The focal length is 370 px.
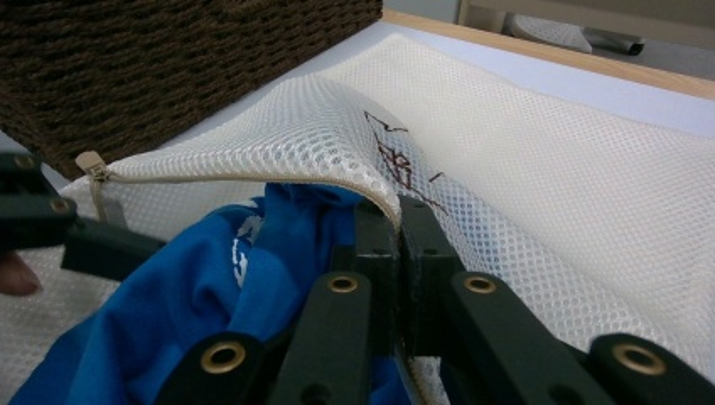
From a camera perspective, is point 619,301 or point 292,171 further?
point 619,301

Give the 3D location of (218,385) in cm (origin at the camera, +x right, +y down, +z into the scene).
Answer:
(-1.9, 2.5, 4.9)

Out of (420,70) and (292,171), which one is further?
(420,70)

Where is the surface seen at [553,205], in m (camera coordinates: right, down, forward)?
(0.118, 0.002, 0.219)

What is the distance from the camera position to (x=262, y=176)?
10.8 centimetres

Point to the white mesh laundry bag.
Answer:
[540,169]

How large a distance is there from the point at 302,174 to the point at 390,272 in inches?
1.54

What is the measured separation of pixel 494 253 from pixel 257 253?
0.124 meters

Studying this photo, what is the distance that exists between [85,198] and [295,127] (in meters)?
0.108

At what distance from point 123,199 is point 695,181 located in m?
0.330

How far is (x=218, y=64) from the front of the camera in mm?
287

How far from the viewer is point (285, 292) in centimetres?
9.3

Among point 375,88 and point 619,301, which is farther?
point 375,88

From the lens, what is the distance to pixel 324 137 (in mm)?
118

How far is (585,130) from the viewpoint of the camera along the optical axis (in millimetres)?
270

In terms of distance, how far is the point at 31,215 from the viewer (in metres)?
0.098

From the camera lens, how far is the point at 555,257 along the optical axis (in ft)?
0.572

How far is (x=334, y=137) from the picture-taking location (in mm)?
120
